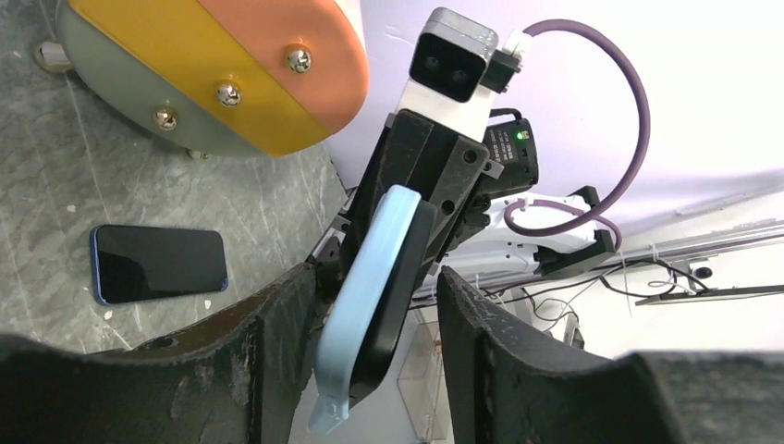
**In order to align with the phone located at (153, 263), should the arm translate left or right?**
left

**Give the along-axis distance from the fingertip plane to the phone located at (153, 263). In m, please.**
0.130 m

